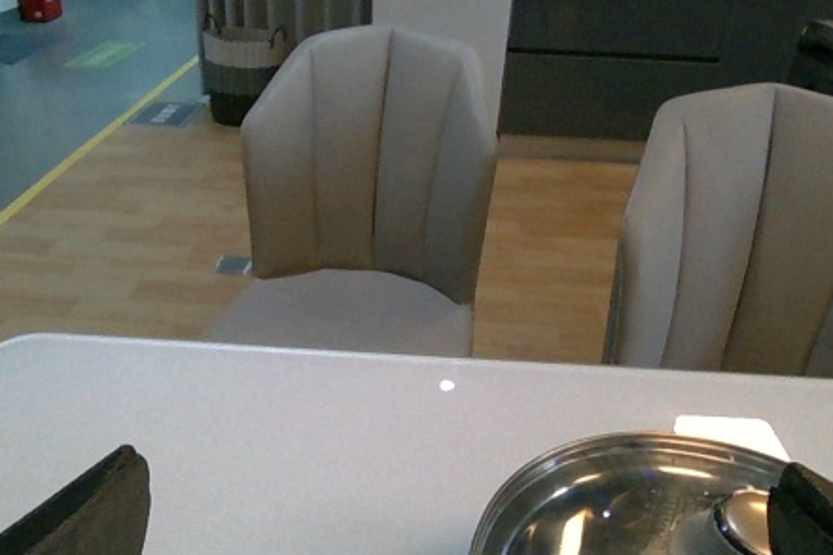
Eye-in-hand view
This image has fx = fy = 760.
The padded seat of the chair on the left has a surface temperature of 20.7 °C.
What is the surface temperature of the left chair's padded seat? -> The left chair's padded seat has a surface temperature of 20.7 °C.
Determine the axial distance between the fingertips and the lid knob at (729,544). Answer in centimetres. -> 13.6
Which way and how far, horizontally and vertically, to line the fingers up with the lid knob at (729,544)? Answer in centimetres. Use signs: + is right and up. -> 12.7, -15.5
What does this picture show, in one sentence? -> It shows a white table with a shiny round metal item on it, two upholstered chairs behind it, and a wood-look floor beyond.
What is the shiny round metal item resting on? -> It is resting on the white table.
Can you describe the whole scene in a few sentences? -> A shiny round metal lid or dish lies on a glossy white table, with dark gripper fingers showing at the lower corners. Two padded grey-beige chairs stand on the far side of the table. Behind them are a light wood floor, a blue-grey floor area edged by a yellow line, a striped basket and dark cabinets.
